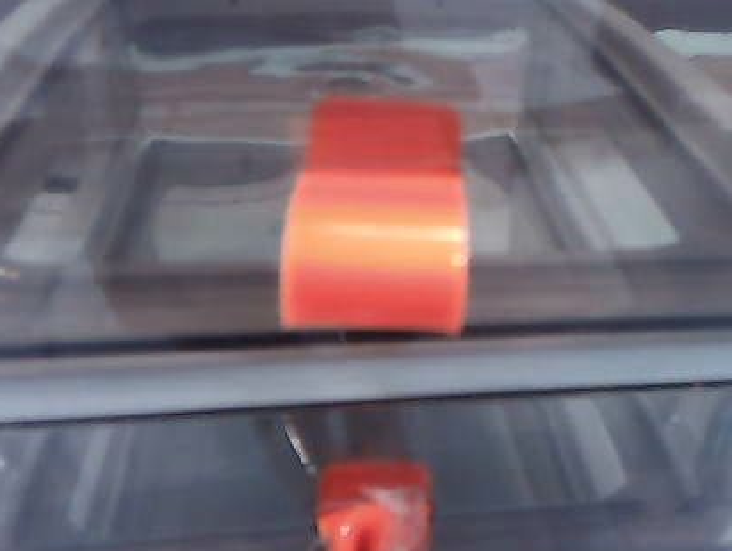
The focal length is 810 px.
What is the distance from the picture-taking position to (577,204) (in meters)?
0.089

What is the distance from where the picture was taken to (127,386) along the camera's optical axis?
0.308 feet

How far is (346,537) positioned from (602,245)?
4.8 cm

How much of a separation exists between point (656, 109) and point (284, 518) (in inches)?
2.74

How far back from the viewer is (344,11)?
0.074m

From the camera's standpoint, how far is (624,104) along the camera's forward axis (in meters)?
0.083

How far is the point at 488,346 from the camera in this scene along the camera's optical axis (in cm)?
9.7

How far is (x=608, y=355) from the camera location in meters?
0.101

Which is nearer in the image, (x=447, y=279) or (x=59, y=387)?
(x=447, y=279)

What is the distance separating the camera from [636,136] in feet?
0.278

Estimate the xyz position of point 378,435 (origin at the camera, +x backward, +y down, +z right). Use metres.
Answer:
(-0.103, 0.020, 0.002)

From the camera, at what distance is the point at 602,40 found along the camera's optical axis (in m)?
0.079

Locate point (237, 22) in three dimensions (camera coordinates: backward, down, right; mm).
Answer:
(-74, -23, -12)

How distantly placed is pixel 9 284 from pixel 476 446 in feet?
0.194

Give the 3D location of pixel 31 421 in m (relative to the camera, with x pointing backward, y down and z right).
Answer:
(-0.097, 0.017, -0.038)

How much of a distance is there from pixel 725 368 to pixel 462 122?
2.05 inches

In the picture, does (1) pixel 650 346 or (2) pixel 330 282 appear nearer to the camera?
(2) pixel 330 282

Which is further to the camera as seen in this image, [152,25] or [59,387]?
[59,387]

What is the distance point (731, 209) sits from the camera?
91mm

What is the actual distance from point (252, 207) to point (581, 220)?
1.44 inches

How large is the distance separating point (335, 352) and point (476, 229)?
2.2 cm
